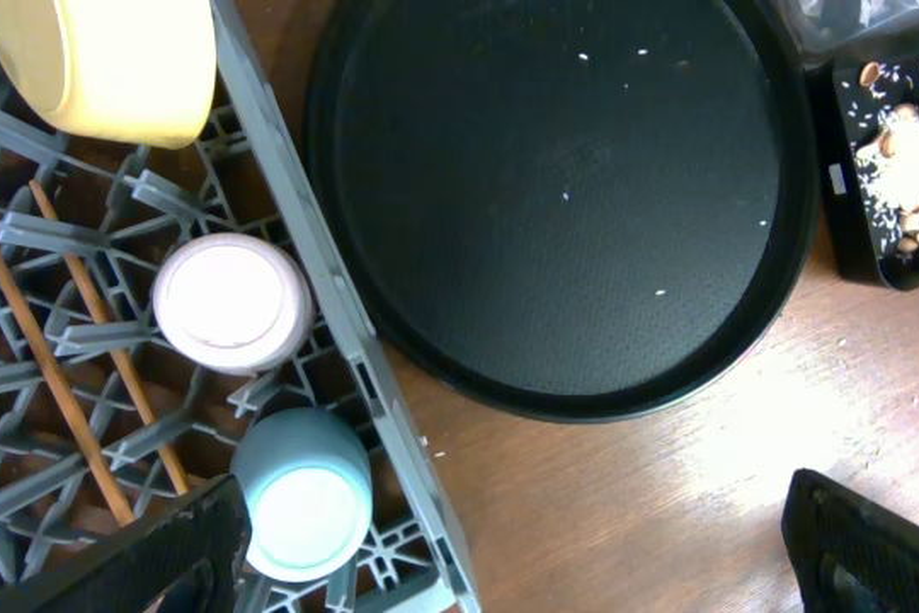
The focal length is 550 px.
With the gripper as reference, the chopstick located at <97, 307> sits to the left.
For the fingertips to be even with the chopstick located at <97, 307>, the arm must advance 19.4 cm.
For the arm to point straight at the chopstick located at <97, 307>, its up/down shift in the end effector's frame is 5.8 cm down.
